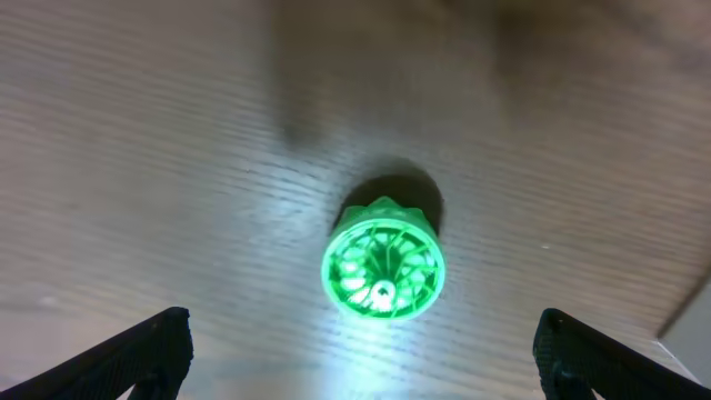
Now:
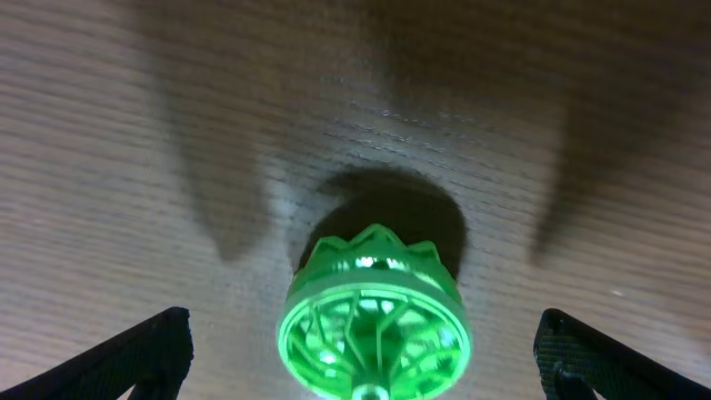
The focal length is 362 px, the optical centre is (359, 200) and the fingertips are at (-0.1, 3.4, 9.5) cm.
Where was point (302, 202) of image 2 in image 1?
[337, 183]
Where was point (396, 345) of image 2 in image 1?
[398, 263]
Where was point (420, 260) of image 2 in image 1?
[412, 213]
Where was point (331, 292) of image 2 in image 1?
[357, 226]
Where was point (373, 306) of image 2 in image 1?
[385, 239]
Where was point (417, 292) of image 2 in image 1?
[410, 224]
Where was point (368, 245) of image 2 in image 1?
[379, 204]
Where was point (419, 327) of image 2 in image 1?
[412, 250]
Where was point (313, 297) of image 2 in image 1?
[345, 232]
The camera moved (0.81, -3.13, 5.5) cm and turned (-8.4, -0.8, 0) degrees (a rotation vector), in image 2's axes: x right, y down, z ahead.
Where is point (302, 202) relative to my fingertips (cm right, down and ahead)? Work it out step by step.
In image 1: (337, 183)
Lens distortion: small
Without the rotation = (337, 183) rotated by (8.4, 0.8, 0) degrees = (342, 129)
Disparity in y = 129 - 202 = -73 px
Pixels from centre = 129 - 200 = -71 px
Depth = (focal length * move down - pixels from centre * move ahead) / disparity = (362 * (-3.13) - (-71) * 5.5) / (-73) = (-1133.06 - (-390.5)) / (-73) = -742.56 / (-73) = 10.2 cm
Right of the camera = (x - centre x) * depth / focal length = (302 - 359) * 10.2 / 362 = -1.6 cm
Down from the camera = (y - centre y) * depth / focal length = (202 - 200) * 10.2 / 362 = 0.1 cm
From the fingertips = (right, down, depth) - fingertips = (-1.6, 0.1, 10.2) - (-0.1, 3.4, 9.5) = (-1.5, -3.3, 0.7) cm
Is that point where the fingertips would close? no
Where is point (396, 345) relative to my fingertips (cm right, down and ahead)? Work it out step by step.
In image 1: (398, 263)
Lens distortion: small
Without the rotation = (398, 263) rotated by (8.4, 0.8, 0) degrees = (403, 209)
Disparity in y = 209 - 345 = -136 px
Pixels from centre = 209 - 200 = 9 px
Depth = (focal length * move down - pixels from centre * move ahead) / disparity = (362 * (-3.13) - 9 * 5.5) / (-136) = (-1133.06 - 49.5) / (-136) = -1182.56 / (-136) = 8.7 cm
Right of the camera = (x - centre x) * depth / focal length = (396 - 359) * 8.7 / 362 = 0.9 cm
Down from the camera = (y - centre y) * depth / focal length = (345 - 200) * 8.7 / 362 = 3.5 cm
From the fingertips = (right, down, depth) - fingertips = (0.9, 3.5, 8.7) - (-0.1, 3.4, 9.5) = (1.0, 0.1, -0.8) cm
Is that point where the fingertips would close? yes
